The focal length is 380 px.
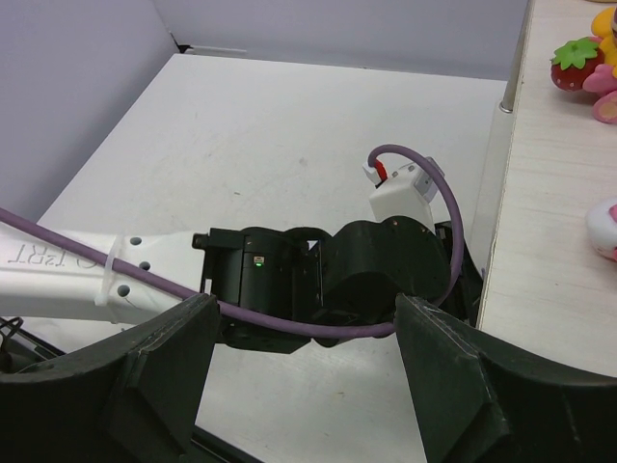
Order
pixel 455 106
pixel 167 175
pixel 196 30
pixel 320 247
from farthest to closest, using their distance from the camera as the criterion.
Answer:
pixel 196 30
pixel 167 175
pixel 455 106
pixel 320 247

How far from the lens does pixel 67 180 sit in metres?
0.83

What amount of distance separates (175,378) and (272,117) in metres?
0.70

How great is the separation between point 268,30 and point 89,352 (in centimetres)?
89.4

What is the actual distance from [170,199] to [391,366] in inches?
18.94

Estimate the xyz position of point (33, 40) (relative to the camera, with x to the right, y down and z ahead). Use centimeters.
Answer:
(-51.1, -35.6, 70.2)

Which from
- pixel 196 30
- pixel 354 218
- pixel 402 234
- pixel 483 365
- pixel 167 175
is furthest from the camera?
pixel 196 30

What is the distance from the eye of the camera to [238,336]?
245 mm

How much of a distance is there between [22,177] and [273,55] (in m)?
0.59

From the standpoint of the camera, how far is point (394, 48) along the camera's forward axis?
2.440ft

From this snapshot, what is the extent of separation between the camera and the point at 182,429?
0.11m

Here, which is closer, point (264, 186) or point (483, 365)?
point (483, 365)

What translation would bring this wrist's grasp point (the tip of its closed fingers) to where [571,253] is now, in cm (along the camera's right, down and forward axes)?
(10.8, -1.0, 0.0)

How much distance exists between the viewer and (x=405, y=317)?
13.1 cm

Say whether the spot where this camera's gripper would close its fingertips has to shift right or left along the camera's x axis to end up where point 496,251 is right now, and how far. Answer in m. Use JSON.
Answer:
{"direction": "right", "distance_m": 0.081}

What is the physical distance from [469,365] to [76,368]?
76 mm

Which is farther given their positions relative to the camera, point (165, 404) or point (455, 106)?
point (455, 106)

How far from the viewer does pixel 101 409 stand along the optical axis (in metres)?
0.07

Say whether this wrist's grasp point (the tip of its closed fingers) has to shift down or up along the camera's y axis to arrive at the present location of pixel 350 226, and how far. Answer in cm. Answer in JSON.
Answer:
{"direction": "up", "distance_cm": 2.1}

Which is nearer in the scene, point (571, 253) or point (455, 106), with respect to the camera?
point (571, 253)

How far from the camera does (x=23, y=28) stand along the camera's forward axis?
0.68 meters

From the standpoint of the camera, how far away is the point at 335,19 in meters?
0.75

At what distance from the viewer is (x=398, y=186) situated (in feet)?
1.08

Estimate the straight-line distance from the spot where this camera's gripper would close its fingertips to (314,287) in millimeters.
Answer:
105

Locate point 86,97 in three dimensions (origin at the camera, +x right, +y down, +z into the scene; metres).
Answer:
(-0.481, -0.289, 0.820)

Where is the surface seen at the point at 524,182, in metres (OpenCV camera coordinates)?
(0.098, -0.021, 0.169)

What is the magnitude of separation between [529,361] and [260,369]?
1.536 feet
